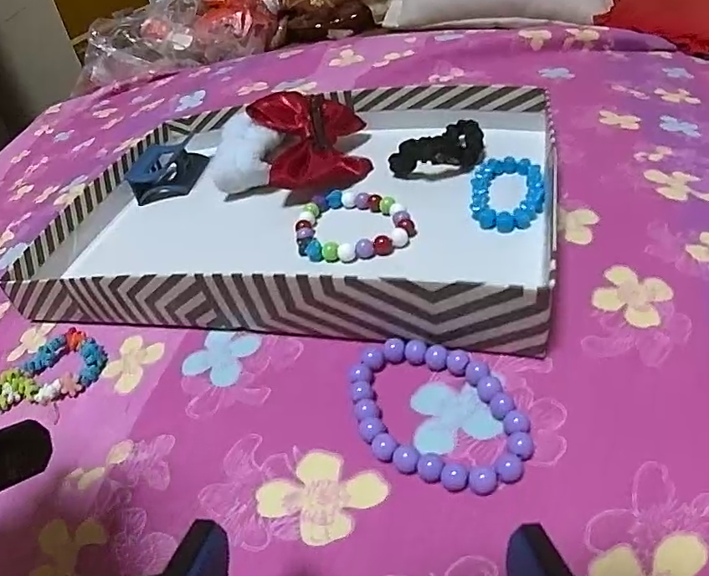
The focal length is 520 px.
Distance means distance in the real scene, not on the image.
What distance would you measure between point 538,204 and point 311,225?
12.6 cm

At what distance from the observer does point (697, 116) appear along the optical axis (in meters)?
0.362

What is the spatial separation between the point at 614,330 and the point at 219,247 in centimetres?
22.6

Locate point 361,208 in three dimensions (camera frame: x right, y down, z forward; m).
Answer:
(0.004, -0.048, 0.303)

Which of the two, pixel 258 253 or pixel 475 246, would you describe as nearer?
pixel 475 246

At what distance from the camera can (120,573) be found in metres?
0.156

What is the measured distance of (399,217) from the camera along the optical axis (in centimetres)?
27.7

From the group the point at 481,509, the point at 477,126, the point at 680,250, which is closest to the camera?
the point at 481,509

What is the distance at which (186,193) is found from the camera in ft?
1.247

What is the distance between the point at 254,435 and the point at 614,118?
1.193ft

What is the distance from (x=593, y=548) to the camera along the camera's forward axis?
13.2 centimetres

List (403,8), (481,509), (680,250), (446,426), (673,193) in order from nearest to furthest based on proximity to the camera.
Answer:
(481,509)
(446,426)
(680,250)
(673,193)
(403,8)

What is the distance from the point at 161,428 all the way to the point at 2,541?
101 mm

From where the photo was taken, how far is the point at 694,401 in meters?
0.163

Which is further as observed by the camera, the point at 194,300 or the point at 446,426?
the point at 194,300

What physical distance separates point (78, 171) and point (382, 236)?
46.4 cm

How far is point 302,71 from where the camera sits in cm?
61.1

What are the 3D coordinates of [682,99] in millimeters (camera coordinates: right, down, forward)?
(305, -199, 396)

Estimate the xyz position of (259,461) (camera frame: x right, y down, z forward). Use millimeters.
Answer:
(-37, 65, 184)

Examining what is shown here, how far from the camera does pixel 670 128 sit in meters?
0.344

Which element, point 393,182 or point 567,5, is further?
point 567,5

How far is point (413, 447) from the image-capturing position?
169 mm

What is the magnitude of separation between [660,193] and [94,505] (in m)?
0.347
